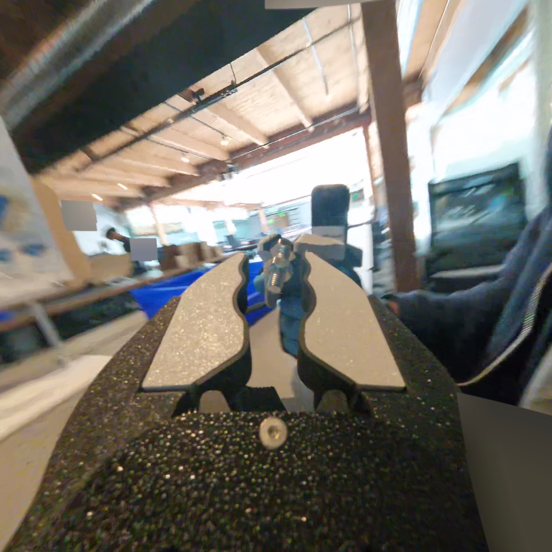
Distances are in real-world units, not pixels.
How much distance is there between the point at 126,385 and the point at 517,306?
27.5 centimetres

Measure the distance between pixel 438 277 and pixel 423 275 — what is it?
76 millimetres

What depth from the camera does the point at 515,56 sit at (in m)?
2.426

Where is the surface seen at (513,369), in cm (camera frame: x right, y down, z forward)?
(18.1, 7.2, 17.6)

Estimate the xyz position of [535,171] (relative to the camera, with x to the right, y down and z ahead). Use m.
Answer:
(2.392, -0.966, 2.135)

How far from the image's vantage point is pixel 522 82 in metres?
2.251

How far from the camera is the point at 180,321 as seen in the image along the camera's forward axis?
8.1cm

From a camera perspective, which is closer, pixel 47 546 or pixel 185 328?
pixel 47 546

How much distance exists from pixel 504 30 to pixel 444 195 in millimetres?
2608

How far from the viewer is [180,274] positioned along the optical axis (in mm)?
2637

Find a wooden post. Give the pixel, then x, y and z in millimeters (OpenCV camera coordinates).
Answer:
(385, 149), at (725, -838, 1536)

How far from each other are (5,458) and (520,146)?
12.470 feet

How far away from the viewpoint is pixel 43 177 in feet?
16.146

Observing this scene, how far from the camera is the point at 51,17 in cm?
214.5

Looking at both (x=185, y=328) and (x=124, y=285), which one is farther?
(x=124, y=285)

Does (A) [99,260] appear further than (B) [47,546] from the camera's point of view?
Yes

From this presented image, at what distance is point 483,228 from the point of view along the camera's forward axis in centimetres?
129.8

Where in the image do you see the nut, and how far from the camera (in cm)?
(280,261), 14.4 cm

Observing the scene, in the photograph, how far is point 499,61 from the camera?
105.71 inches
